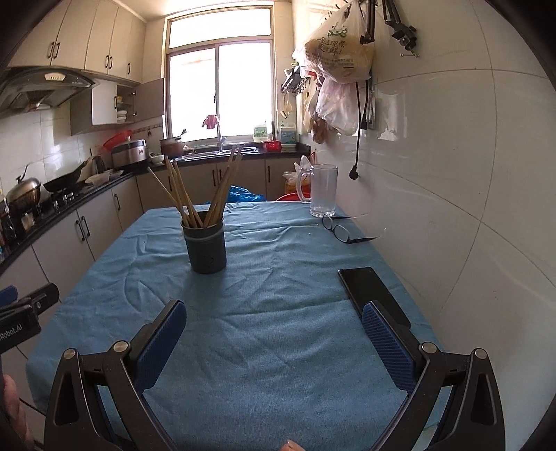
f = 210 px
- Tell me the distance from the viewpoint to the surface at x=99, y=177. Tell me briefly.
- I'd estimate 1133 millimeters.
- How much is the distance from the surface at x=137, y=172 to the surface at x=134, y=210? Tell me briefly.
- It's about 322 millimeters.
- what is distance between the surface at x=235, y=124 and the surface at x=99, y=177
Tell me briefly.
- About 1377 millimeters.
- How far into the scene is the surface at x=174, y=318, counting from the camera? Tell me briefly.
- Looks like 92 millimeters.
